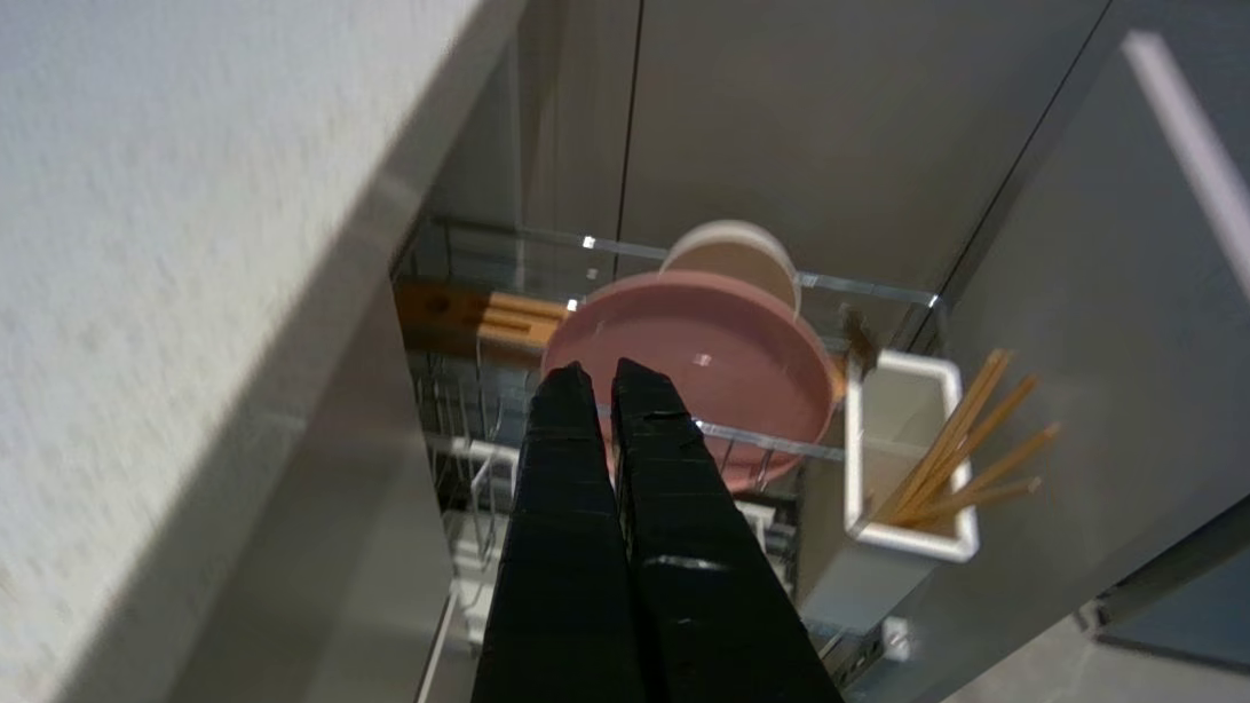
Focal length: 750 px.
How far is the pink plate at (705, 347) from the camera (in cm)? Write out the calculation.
True size: about 17.3 cm
Endpoints: (563, 322), (827, 370)
Apparent size = sqrt((827 - 563)^2 + (370 - 322)^2) = 268 px
Depth = focal length * true size / apparent size = 750 * 17.3 / 268 = 48.4 cm
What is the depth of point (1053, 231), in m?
0.500
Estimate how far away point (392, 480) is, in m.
0.392
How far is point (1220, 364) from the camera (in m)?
0.325
